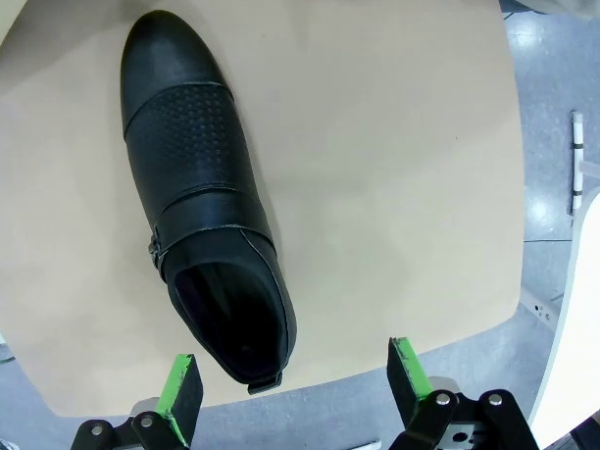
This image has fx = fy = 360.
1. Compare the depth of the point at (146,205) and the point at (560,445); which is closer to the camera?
the point at (146,205)
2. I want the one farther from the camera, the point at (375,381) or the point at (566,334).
the point at (375,381)
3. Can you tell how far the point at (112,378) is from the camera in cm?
32.8cm
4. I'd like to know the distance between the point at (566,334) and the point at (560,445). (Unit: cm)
303.0cm
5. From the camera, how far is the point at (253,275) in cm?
20.1cm
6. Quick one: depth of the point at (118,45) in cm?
23.0cm
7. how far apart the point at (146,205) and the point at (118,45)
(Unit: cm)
13.5cm
